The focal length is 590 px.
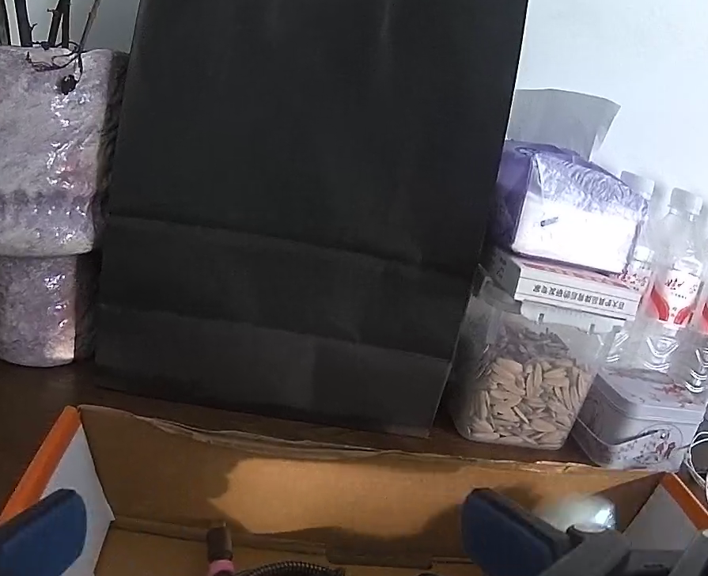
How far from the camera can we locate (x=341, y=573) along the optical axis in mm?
256

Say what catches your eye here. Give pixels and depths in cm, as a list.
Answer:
- open cardboard box (357,492): 27.5 cm
- black paper bag (309,177): 37.9 cm

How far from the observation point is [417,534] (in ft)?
0.945

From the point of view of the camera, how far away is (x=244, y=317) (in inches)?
15.73

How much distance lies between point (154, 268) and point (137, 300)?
0.087 ft

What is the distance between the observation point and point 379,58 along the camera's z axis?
36.1cm

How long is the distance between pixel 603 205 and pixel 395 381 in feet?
0.628

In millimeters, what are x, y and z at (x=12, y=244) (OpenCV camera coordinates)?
(-230, -34, 353)

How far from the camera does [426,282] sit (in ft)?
1.300

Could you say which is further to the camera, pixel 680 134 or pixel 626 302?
pixel 680 134

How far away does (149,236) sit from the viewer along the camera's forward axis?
37.9cm

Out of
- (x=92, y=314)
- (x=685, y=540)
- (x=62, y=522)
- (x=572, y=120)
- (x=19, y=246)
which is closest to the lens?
(x=62, y=522)

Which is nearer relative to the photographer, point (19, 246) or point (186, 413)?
point (19, 246)

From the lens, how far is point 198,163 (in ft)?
1.216

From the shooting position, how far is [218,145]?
369 millimetres

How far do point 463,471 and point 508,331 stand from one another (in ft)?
0.503

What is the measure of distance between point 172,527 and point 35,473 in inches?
3.68

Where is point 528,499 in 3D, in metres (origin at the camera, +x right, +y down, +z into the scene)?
(0.095, 0.109, 0.290)
